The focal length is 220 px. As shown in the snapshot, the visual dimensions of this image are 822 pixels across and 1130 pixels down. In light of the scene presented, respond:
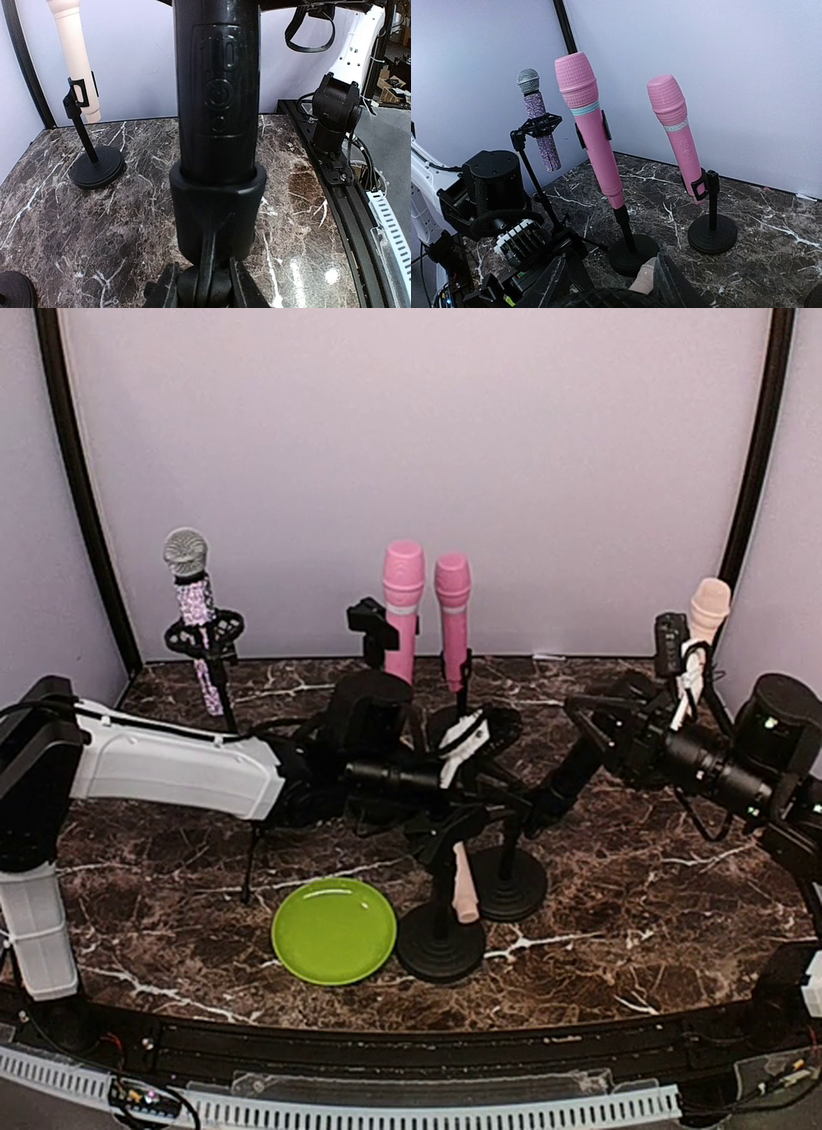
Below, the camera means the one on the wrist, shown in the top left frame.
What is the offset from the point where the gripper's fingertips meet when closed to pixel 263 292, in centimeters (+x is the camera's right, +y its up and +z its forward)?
(7.4, -11.3, 13.2)

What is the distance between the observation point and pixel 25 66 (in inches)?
18.56

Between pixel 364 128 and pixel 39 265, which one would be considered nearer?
pixel 39 265

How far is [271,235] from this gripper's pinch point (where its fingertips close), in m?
0.22

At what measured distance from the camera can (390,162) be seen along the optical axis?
0.36m

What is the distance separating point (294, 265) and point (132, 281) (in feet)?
0.70

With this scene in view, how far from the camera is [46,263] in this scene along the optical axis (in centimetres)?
25.5

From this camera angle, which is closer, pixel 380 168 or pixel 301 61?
pixel 380 168

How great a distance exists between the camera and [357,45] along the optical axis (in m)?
0.28

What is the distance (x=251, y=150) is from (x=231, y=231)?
3.5 centimetres

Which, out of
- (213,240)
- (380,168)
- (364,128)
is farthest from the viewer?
(364,128)

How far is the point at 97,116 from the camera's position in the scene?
0.32 m

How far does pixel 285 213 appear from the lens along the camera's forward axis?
1.010 feet

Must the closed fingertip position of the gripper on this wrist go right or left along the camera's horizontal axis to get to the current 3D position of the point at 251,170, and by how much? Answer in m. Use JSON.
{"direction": "right", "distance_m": 0.018}

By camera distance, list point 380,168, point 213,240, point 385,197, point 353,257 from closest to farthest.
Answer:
point 213,240, point 353,257, point 385,197, point 380,168

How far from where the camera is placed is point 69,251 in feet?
0.90

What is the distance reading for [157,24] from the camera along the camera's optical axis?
0.45m

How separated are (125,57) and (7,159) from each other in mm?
427

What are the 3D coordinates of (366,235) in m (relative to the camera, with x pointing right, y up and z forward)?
(0.255, -0.123, 0.254)

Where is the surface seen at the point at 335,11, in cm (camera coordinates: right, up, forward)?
(34.2, 36.0, 39.8)

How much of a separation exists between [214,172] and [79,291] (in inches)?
11.25

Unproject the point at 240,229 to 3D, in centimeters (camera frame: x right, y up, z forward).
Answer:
(1.7, -3.2, 9.0)

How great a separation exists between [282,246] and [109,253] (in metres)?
0.24

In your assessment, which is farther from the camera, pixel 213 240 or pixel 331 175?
pixel 331 175

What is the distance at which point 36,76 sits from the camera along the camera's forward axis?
51.9 centimetres

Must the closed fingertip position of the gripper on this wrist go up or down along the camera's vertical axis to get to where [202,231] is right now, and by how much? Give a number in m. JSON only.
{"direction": "up", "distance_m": 0.022}

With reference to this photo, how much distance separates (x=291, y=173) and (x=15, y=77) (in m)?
0.75
